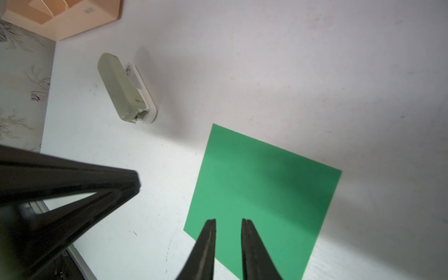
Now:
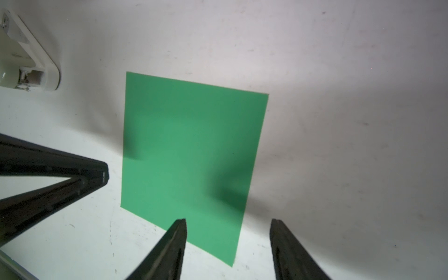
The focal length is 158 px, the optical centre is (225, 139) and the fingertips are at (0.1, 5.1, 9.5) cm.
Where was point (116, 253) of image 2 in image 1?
[168, 270]
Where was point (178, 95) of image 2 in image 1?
[255, 152]
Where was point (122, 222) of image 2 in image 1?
[181, 244]
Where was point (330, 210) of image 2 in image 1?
out of view
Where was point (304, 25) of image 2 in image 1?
[383, 122]
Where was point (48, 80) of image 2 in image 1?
[149, 117]
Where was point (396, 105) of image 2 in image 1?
out of view
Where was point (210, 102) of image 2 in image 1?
[283, 164]
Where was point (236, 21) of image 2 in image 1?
[317, 107]
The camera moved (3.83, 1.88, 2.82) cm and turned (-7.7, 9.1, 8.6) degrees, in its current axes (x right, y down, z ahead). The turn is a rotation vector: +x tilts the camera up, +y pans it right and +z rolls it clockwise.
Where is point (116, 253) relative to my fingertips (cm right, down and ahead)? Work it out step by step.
Same point in image 1: (168, 270)
Lens distortion: small
Corrected for the turn = (168, 270) rotated by (7.7, -9.1, -8.6) degrees = (164, 252)
Disparity in x = 164 − 116 = 48 px
Pixels from centre = 164 − 225 = -61 px
Depth = (focal length × move right − pixels from centre × move ahead) ÷ disparity = (158 × 3.83 − (-61) × 2.82) ÷ 48 = (605.14 − (-172.02)) ÷ 48 = 777.16 ÷ 48 = 16.2 cm
Right of the camera ≈ -11.3 cm
Down from the camera ≈ 11.0 cm
Offset = (right, down, depth) − fingertips = (-11.3, 11.0, 16.2) − (0.1, 5.1, 9.5) = (-11.4, 5.9, 6.7) cm
Is that point where the fingertips would close? no
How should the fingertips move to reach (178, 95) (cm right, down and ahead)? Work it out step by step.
Same point in image 1: (255, 152)
Lens distortion: small
Corrected for the turn = (255, 152) rotated by (7.7, -9.1, -8.6) degrees = (230, 128)
Disparity in x = 230 − 178 = 52 px
Pixels from centre = 230 − 225 = 5 px
Depth = (focal length × move right − pixels from centre × move ahead) ÷ disparity = (158 × 3.83 − 5 × 2.82) ÷ 52 = (605.14 − 14.1) ÷ 52 = 591.04 ÷ 52 = 11.4 cm
Right of the camera ≈ -3.4 cm
Down from the camera ≈ -3.0 cm
Offset = (right, down, depth) − fingertips = (-3.4, -3.0, 11.4) − (0.1, 5.1, 9.5) = (-3.5, -8.1, 1.9) cm
Is that point where the fingertips would close? no
